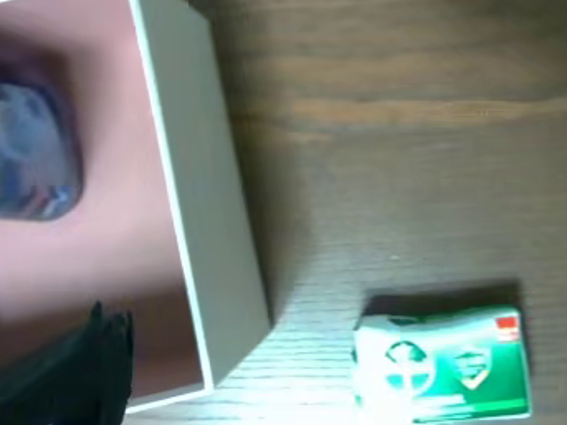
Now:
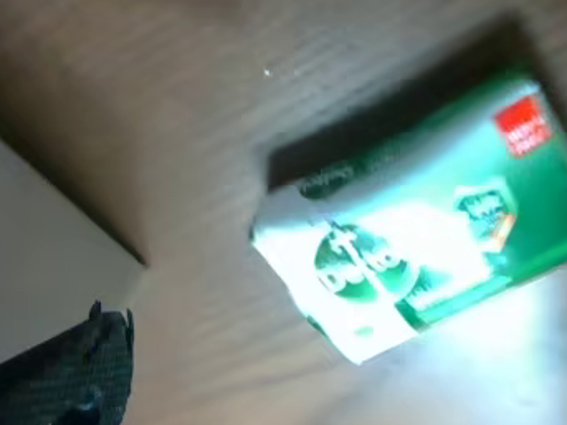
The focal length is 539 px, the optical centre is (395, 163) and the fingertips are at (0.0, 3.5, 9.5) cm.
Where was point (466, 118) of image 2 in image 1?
[483, 314]
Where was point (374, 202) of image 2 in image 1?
[425, 336]
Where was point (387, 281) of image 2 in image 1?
[413, 382]
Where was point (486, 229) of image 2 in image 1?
[471, 373]
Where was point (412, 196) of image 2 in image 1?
[444, 340]
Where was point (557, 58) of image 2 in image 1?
[530, 311]
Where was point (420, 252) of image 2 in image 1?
[437, 372]
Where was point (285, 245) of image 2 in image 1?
[372, 339]
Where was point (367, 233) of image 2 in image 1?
[416, 351]
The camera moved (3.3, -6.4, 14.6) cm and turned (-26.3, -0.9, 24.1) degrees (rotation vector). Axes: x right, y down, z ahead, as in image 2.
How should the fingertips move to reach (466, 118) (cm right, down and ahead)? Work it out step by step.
Match in image 1: (483, 314)
Lens distortion: small
Corrected for the turn = (483, 314) rotated by (26.3, 0.9, -24.1) degrees = (493, 18)
Parallax in y = 18 − 118 = -100 px
Pixels from centre = 18 − 163 = -145 px
Depth = (focal length × move down − pixels from centre × move ahead) / parallax = (539 × (-6.4) − (-145) × 14.6) / (-100) = (-3449.6 − (-2117)) / (-100) = -1332.6 / (-100) = 13.3 cm
Right of the camera = (x − centre x) × depth / focal length = (466 − 395) × 13.3 / 539 = 1.8 cm
Down from the camera = (y − centre y) × depth / focal length = (118 − 163) × 13.3 / 539 = -1.1 cm
Offset = (right, down, depth) − fingertips = (1.8, -1.1, 13.3) − (0.0, 3.5, 9.5) = (1.8, -4.6, 3.8) cm
Between the fingers? no
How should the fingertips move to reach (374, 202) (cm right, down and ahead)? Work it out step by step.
Match in image 1: (425, 336)
Lens distortion: small
Corrected for the turn = (425, 336) rotated by (26.3, 0.9, -24.1) degrees = (447, 61)
Parallax in y = 61 − 202 = -141 px
Pixels from centre = 61 − 163 = -102 px
Depth = (focal length × move down − pixels from centre × move ahead) / parallax = (539 × (-6.4) − (-102) × 14.6) / (-141) = (-3449.6 − (-1489.2)) / (-141) = -1960.4 / (-141) = 13.9 cm
Right of the camera = (x − centre x) × depth / focal length = (374 − 395) × 13.9 / 539 = -0.5 cm
Down from the camera = (y − centre y) × depth / focal length = (202 − 163) × 13.9 / 539 = 1.0 cm
Offset = (right, down, depth) − fingertips = (-0.5, 1.0, 13.9) − (0.0, 3.5, 9.5) = (-0.5, -2.5, 4.4) cm
Between the fingers? no
